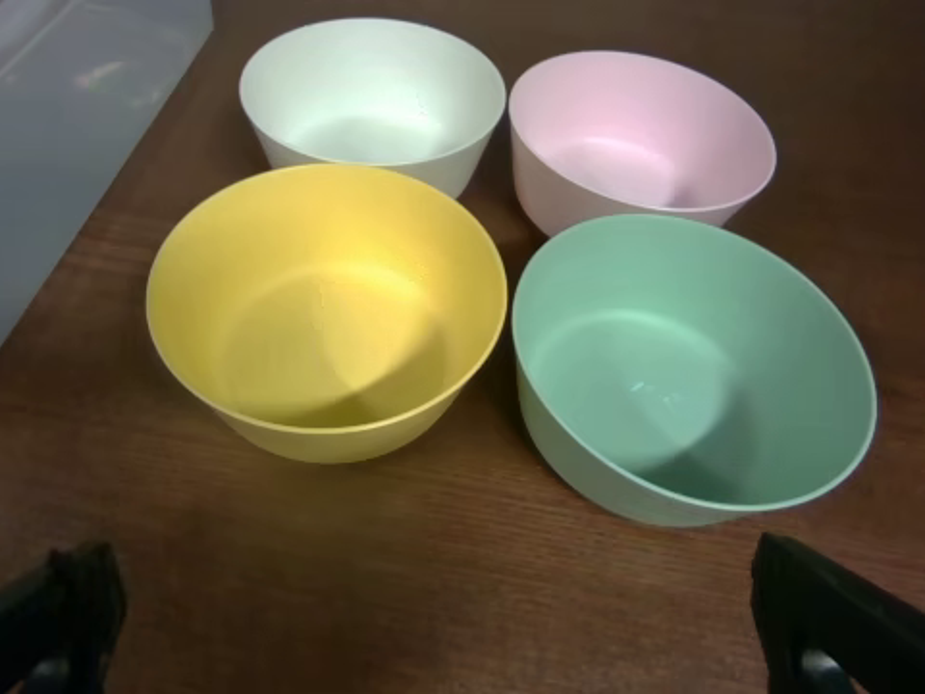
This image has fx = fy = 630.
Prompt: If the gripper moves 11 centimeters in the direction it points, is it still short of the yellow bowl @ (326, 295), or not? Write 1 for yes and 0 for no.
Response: 1

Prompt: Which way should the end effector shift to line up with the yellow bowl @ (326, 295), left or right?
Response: It's left for the yellow bowl @ (326, 295).

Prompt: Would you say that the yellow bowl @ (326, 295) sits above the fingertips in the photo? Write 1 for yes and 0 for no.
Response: 1.

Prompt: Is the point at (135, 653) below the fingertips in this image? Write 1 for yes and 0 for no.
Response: 1.

